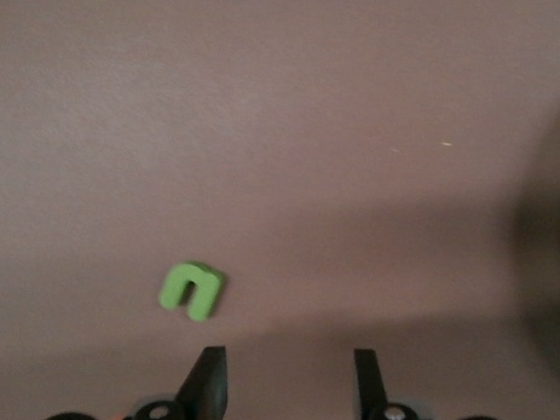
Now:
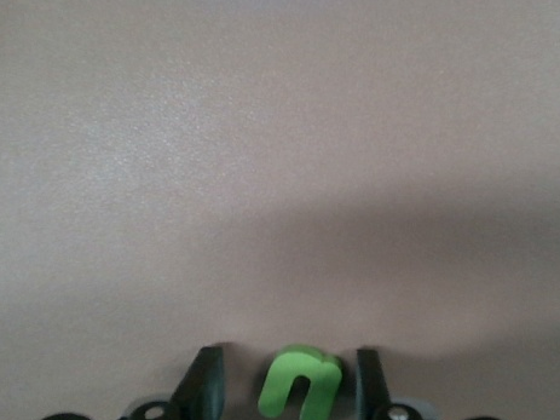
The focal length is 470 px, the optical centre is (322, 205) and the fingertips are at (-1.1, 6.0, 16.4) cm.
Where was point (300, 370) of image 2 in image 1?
[189, 277]
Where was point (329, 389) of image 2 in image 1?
[210, 290]
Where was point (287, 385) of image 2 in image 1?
[179, 287]
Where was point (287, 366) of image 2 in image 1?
[180, 273]
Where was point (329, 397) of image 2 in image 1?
[210, 296]
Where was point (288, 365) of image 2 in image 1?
[180, 272]
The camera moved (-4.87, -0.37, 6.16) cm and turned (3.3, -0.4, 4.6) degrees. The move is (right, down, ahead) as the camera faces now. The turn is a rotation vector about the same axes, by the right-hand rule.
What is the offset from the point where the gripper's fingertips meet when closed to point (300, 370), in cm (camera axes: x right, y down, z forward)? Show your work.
In image 1: (189, 277)
Lens distortion: small
With the camera's turn undone = (189, 277) rotated by (-3.3, 0.4, -4.6) degrees = (198, 315)
Shift in x = 198 − 300 = -102 px
Pixels from centre = 198 − 322 = -124 px
Depth = (focal length × move right − pixels from centre × move ahead) ÷ shift = (470 × (-4.87) − (-124) × 6.16) ÷ (-102) = (-2288.9 − (-763.84)) ÷ (-102) = -1525.06 ÷ (-102) = 15.0 cm
Right of the camera = (x − centre x) × depth ÷ focal length = (300 − 322) × 15.0 ÷ 470 = -0.7 cm
Down from the camera = (y − centre y) × depth ÷ focal length = (370 − 205) × 15.0 ÷ 470 = 5.3 cm
From the fingertips = (right, down, depth) − fingertips = (-0.7, 5.3, 15.0) − (-1.1, 6.0, 16.4) = (0.4, -0.7, -1.4) cm
Between the fingers? yes
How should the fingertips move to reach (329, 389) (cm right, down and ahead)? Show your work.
In image 1: (210, 290)
Lens distortion: small
With the camera's turn undone = (210, 290) rotated by (-3.3, 0.4, -4.6) degrees = (220, 327)
Shift in x = 220 − 329 = -109 px
Pixels from centre = 220 − 322 = -102 px
Depth = (focal length × move right − pixels from centre × move ahead) ÷ shift = (470 × (-4.87) − (-102) × 6.16) ÷ (-109) = (-2288.9 − (-628.32)) ÷ (-109) = -1660.58 ÷ (-109) = 15.2 cm
Right of the camera = (x − centre x) × depth ÷ focal length = (329 − 322) × 15.2 ÷ 470 = 0.2 cm
Down from the camera = (y − centre y) × depth ÷ focal length = (389 − 205) × 15.2 ÷ 470 = 6.0 cm
From the fingertips = (right, down, depth) − fingertips = (0.2, 6.0, 15.2) − (-1.1, 6.0, 16.4) = (1.3, 0.0, -1.2) cm
Between the fingers? yes
